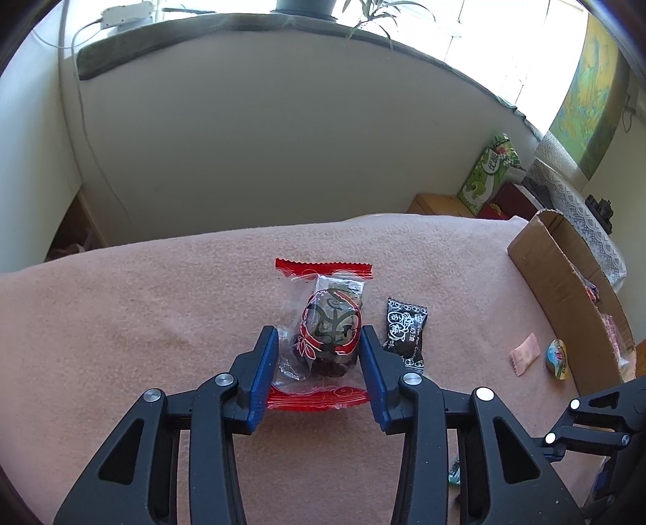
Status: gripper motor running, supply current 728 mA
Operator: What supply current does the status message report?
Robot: 728 mA
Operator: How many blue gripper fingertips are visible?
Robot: There are two blue fingertips.
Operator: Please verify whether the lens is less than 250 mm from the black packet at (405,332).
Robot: Yep
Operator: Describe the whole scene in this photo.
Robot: A gripper with blue-tipped jaws reaches over a surface covered in pink cloth, where several wrapped snacks and small packets are lying. An open cardboard box sits on the right. Behind it all are a pale wall, a bright window and part of a potted plant.
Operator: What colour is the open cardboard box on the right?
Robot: Brown
